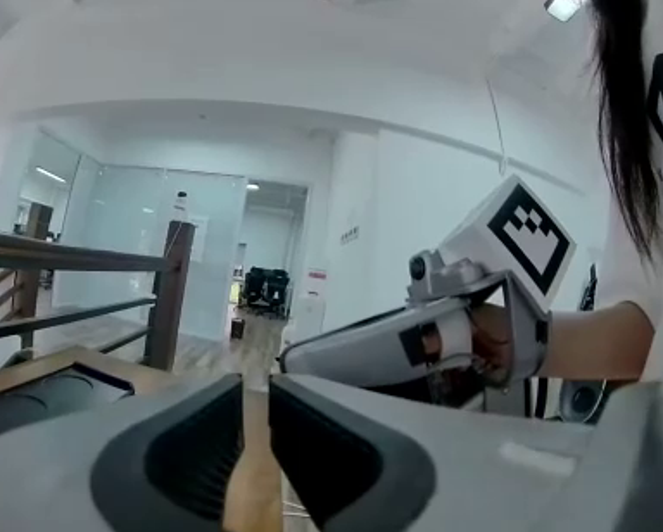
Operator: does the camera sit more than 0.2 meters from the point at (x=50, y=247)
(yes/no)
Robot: Yes
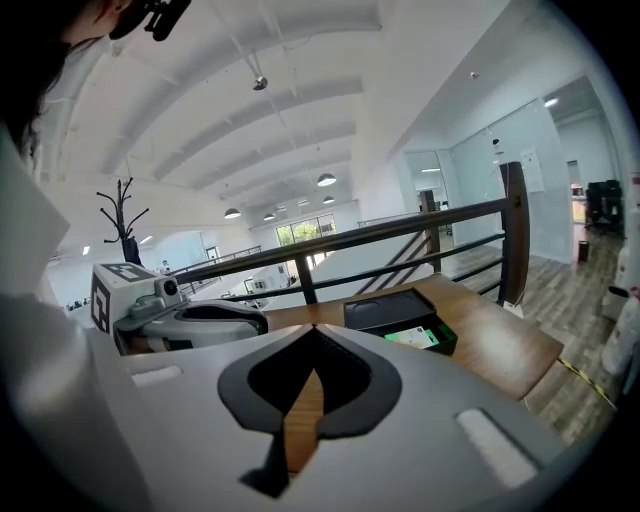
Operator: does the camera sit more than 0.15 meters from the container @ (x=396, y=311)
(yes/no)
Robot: Yes
